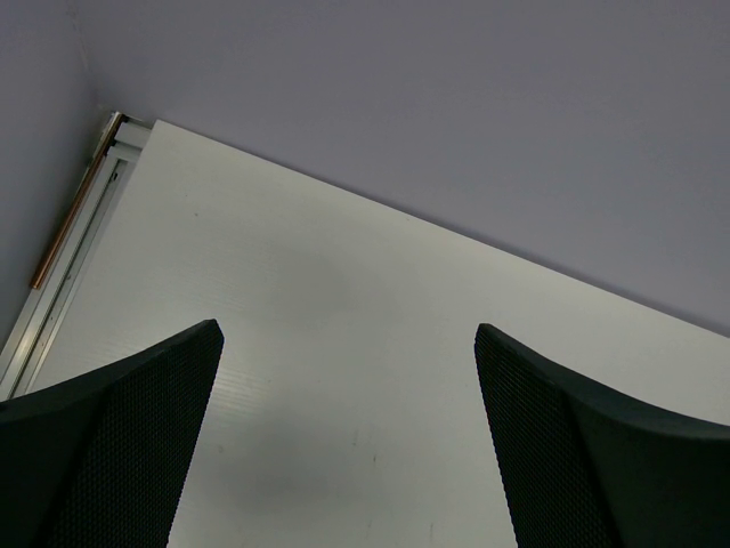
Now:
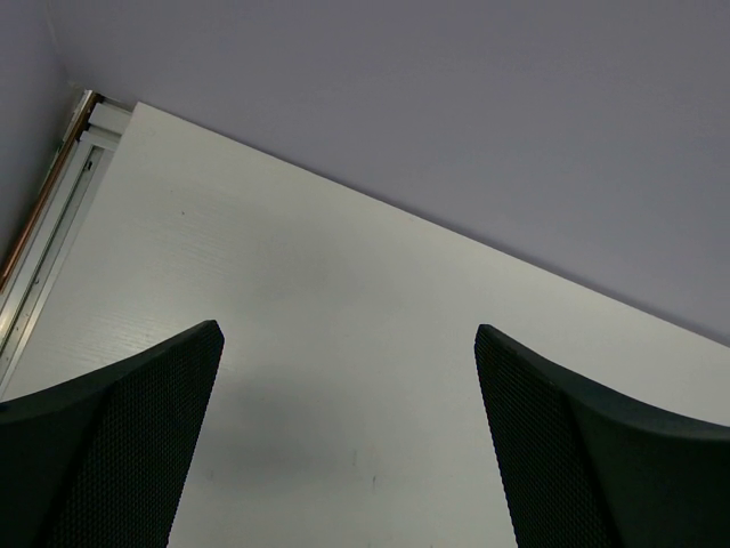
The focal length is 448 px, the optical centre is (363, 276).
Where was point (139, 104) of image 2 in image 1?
[158, 121]
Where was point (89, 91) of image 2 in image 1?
[116, 113]
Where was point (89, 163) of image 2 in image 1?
[115, 175]
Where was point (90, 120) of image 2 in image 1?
[116, 137]
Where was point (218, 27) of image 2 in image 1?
[225, 46]
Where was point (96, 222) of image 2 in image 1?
[119, 226]
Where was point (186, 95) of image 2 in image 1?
[200, 111]
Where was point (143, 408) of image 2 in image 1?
on the gripper
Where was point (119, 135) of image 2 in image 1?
[140, 149]
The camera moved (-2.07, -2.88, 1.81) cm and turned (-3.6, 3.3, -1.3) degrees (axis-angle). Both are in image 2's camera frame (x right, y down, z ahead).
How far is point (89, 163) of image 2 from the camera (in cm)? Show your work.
In image 1: (115, 175)
Lens distortion: small
Without the rotation = (115, 175) rotated by (3.6, -3.3, 1.3) degrees = (78, 135)
Shift in y = 135 - 163 = -28 px
Pixels from centre = 135 - 276 = -141 px
Depth = (focal length * move down - pixels from centre * move ahead) / shift = (448 * (-2.88) - (-141) * 1.81) / (-28) = (-1290.24 - (-255.21)) / (-28) = -1035.03 / (-28) = 37.0 cm
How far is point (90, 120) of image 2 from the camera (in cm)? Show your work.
In image 1: (116, 137)
Lens distortion: small
Without the rotation = (116, 137) rotated by (3.6, -3.3, 1.3) degrees = (79, 94)
Shift in y = 94 - 120 = -26 px
Pixels from centre = 94 - 276 = -182 px
Depth = (focal length * move down - pixels from centre * move ahead) / shift = (448 * (-2.88) - (-182) * 1.81) / (-26) = (-1290.24 - (-329.42)) / (-26) = -960.82 / (-26) = 37.0 cm
